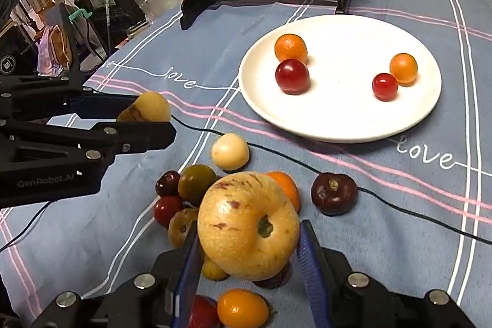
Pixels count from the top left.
How far from the camera would you say the smaller bright red fruit seen at x=385, y=86 is (centimetres)? Just the number. Answer: 28.0
How far from the camera would you say the big yellow fruit seen at x=247, y=222 is (centimetres)? Just the number. Answer: 9.7
How far from the camera would you say the white round plate is (centimetres)? Just the number. Answer: 36.1
How wide is the big yellow fruit seen at x=247, y=222, for grasping purposes (centimetres)? Just the number. Answer: 4.2
